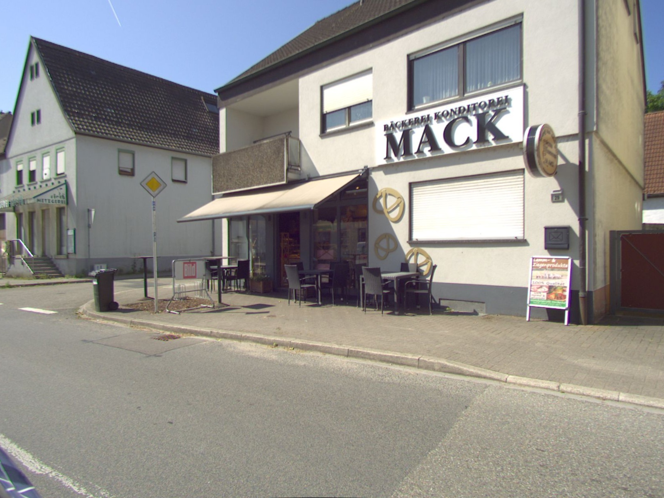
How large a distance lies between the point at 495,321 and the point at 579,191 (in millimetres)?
2564

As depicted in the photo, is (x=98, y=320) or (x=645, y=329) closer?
(x=645, y=329)

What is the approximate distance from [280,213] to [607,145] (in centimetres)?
652

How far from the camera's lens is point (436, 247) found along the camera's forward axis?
882 cm

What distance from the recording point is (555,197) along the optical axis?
7327 millimetres

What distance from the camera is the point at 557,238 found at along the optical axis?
283 inches

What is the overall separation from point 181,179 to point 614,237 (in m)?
21.4

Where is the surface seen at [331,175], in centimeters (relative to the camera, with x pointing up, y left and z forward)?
(184, 0, 1070)

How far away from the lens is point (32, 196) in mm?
20490

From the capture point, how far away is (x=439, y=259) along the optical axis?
8784 mm

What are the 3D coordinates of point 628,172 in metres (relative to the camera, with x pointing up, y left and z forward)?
(1.87, -7.48, 10.65)

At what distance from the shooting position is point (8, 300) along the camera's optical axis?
12873mm

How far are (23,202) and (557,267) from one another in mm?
22535

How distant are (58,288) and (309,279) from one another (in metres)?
13.4

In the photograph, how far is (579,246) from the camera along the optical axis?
23.3 feet

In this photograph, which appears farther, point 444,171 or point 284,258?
point 284,258

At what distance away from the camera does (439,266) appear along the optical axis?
346 inches

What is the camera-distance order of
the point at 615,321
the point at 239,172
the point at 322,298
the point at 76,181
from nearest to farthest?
1. the point at 615,321
2. the point at 322,298
3. the point at 239,172
4. the point at 76,181

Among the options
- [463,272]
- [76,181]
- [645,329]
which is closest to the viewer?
[645,329]

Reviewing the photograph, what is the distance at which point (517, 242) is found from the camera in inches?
305

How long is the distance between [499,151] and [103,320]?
866cm

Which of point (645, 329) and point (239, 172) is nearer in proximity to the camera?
point (645, 329)

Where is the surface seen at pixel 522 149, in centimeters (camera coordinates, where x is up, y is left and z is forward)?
(177, -350, 770)
